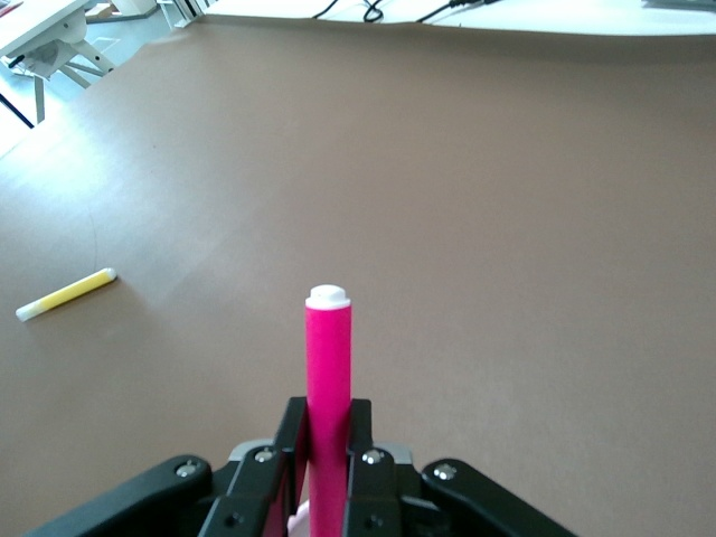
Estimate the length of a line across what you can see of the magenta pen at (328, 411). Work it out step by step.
Physical size ≈ 1.4 cm
Edge pixels: (308, 411), (349, 411)
Apparent size = 349 - 308 = 41 px
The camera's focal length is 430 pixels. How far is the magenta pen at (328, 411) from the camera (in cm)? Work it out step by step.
Depth = focal length · physical size / apparent size = 430 · 1.4 / 41 = 14.7 cm
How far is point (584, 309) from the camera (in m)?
0.323
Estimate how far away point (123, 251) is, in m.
0.558
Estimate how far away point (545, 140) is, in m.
0.443
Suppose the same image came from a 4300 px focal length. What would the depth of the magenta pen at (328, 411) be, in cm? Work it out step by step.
Depth = focal length · physical size / apparent size = 4300 · 1.4 / 41 = 146.8 cm
